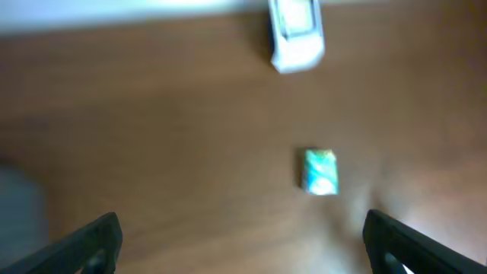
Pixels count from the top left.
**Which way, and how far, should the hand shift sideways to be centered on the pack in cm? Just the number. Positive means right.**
13.8

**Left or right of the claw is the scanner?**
right

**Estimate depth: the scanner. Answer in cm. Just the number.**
44.1

